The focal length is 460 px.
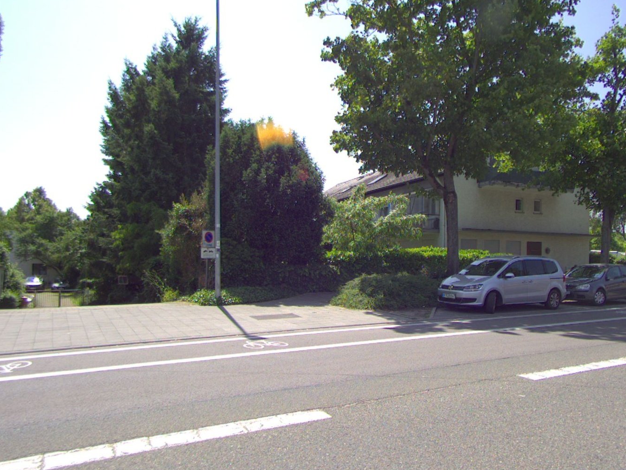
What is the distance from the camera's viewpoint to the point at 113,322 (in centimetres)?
1024

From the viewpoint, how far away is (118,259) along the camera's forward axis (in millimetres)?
26599

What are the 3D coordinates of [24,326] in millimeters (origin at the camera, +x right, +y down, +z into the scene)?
(-6011, 1825, 9537)

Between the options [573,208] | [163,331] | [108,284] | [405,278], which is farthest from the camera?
[108,284]

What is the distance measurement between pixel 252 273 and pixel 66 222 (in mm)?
52240

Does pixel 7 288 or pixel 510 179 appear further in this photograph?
pixel 7 288

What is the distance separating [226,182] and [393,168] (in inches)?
262

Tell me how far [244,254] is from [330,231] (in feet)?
17.3

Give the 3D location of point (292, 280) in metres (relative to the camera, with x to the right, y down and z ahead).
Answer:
(-0.79, 1.69, 17.75)

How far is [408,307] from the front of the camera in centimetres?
1401

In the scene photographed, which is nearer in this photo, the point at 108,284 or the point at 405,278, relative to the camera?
the point at 405,278

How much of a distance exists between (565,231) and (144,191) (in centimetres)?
2679

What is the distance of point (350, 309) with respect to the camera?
12864mm

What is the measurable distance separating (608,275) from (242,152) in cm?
1418

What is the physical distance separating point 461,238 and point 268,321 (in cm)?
2081

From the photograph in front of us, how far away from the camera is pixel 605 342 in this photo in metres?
7.83

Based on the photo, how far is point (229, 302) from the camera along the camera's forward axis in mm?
13736

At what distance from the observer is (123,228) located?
2724 cm

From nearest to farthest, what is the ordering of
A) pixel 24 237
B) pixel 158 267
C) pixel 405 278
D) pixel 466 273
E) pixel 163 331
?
pixel 163 331 < pixel 466 273 < pixel 405 278 < pixel 158 267 < pixel 24 237

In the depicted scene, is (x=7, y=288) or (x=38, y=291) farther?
(x=38, y=291)

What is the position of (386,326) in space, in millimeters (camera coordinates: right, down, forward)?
(1618, 1939, 10064)

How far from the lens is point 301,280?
17880 mm

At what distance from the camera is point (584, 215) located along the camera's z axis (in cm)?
3256
